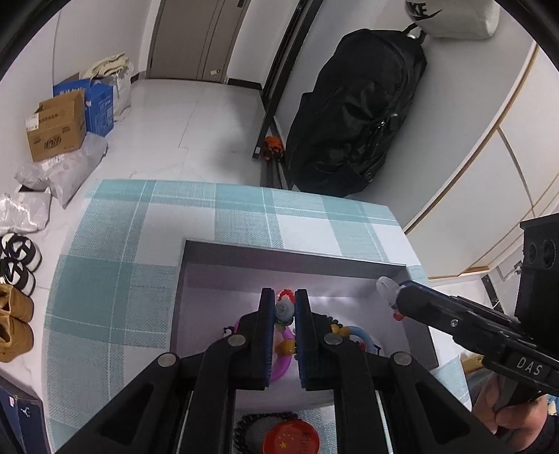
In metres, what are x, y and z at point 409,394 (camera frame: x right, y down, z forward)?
(0.038, 0.047, 0.043)

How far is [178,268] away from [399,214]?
17.49 inches

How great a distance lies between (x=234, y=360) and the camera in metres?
0.067

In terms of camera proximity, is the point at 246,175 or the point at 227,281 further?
the point at 246,175

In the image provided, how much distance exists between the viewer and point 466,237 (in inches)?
20.82

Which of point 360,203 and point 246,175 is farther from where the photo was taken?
point 246,175

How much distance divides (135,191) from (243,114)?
1.499m

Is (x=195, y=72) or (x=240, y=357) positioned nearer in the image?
(x=240, y=357)

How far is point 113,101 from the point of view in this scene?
85.1 centimetres

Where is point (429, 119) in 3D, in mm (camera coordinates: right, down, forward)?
(298, -223, 341)

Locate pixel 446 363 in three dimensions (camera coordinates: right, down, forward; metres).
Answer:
(0.207, 0.164, 0.181)

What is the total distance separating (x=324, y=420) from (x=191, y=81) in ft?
8.097

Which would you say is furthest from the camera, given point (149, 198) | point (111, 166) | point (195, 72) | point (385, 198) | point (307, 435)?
point (195, 72)

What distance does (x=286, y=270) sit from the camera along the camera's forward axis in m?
0.162

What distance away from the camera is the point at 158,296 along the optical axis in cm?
15.4

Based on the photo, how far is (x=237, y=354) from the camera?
0.228ft

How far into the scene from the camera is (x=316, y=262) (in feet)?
0.519

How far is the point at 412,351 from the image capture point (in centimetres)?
14.1

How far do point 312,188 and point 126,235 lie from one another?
41.3 centimetres

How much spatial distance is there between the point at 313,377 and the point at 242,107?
182.9 centimetres

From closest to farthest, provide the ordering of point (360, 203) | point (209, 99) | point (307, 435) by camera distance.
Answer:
point (307, 435) < point (360, 203) < point (209, 99)

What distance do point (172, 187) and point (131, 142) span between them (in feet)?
3.323

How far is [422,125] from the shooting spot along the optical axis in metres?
0.360
